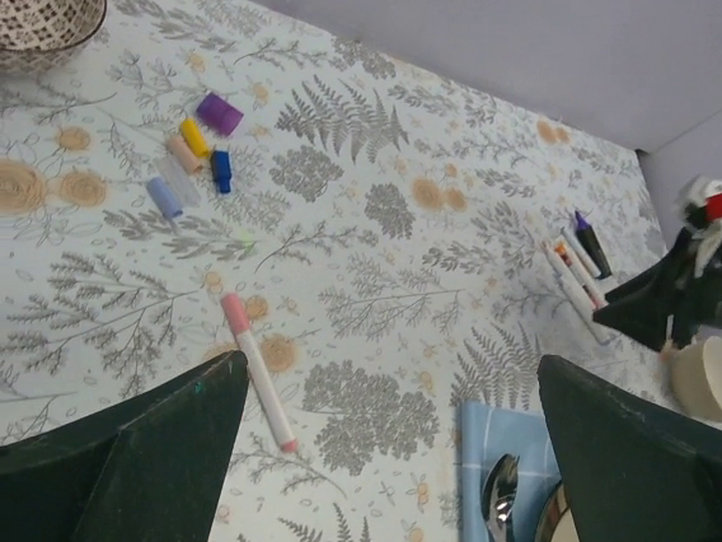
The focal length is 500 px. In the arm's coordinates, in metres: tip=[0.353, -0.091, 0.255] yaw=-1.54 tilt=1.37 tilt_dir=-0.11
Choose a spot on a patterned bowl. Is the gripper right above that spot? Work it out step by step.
Patterned bowl: pixel (46, 28)
Going straight down, the gripper lands at: (194, 458)
Offset right in the picture ≈ -0.157 m
Offset up in the picture ≈ 0.275 m
Picture right, in the arm's axes = (cos(yaw), sin(yaw)) = (cos(-1.54), sin(-1.54)) = (0.031, -1.000)
Picture up, in the arm's axes = (-sin(yaw), cos(yaw)) = (1.000, 0.031)
Move = offset right × picture right + offset up × picture up = -0.157 × (0.031, -1.000) + 0.275 × (1.000, 0.031) = (0.270, 0.166) m
Target = tip + move = (0.353, -0.091) + (0.270, 0.166) = (0.623, 0.075) m
Distance to move = √(0.270² + 0.166²) = 0.317 m
Lined up (within 0.02 m)? 0.317 ≥ 0.02, so no
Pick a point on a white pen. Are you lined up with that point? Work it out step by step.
White pen: pixel (233, 305)
Going straight down, the gripper lands at: (194, 458)
Offset right in the picture ≈ 0.006 m
Offset up in the picture ≈ 0.108 m
Picture right, in the arm's axes = (cos(yaw), sin(yaw)) = (cos(-1.54), sin(-1.54)) = (0.031, -1.000)
Picture up, in the arm's axes = (-sin(yaw), cos(yaw)) = (1.000, 0.031)
Move = offset right × picture right + offset up × picture up = 0.006 × (0.031, -1.000) + 0.108 × (1.000, 0.031) = (0.108, -0.003) m
Target = tip + move = (0.353, -0.091) + (0.108, -0.003) = (0.461, -0.094) m
Distance to move = √(0.108² + (-0.003)²) = 0.108 m
Lined up (within 0.02 m)? 0.108 ≥ 0.02, so no
